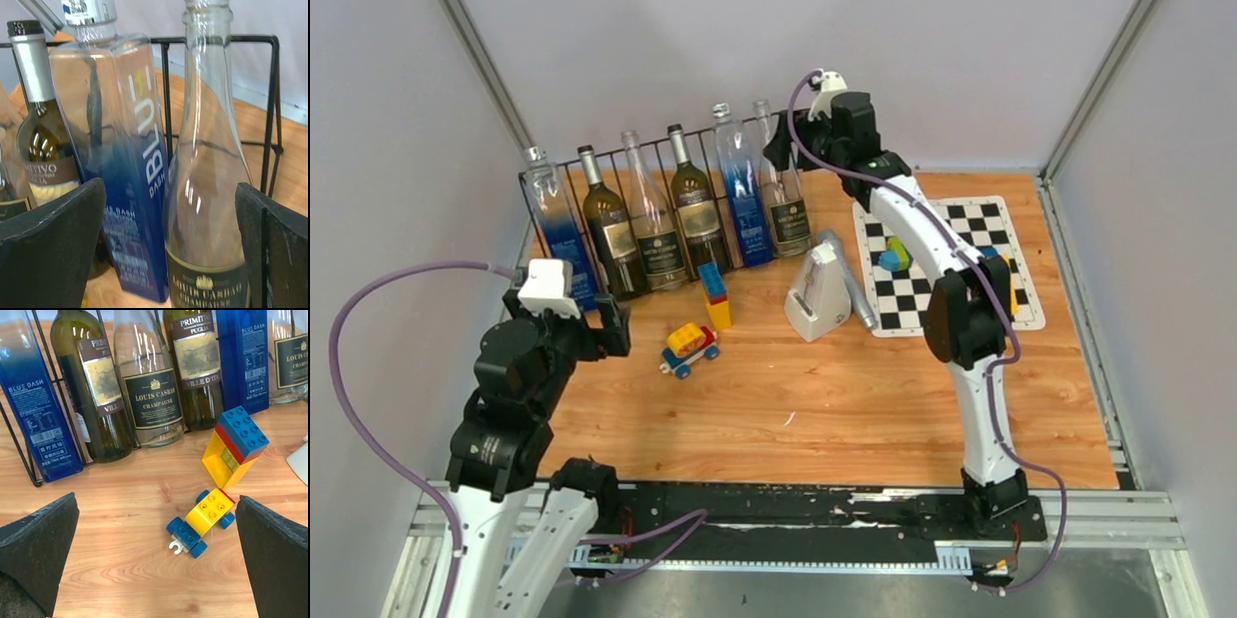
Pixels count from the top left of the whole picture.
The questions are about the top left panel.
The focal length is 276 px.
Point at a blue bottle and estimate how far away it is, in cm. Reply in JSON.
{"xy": [130, 160], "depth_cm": 21.7}
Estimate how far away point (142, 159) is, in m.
0.224
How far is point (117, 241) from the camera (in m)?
0.270
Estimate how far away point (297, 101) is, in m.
0.380
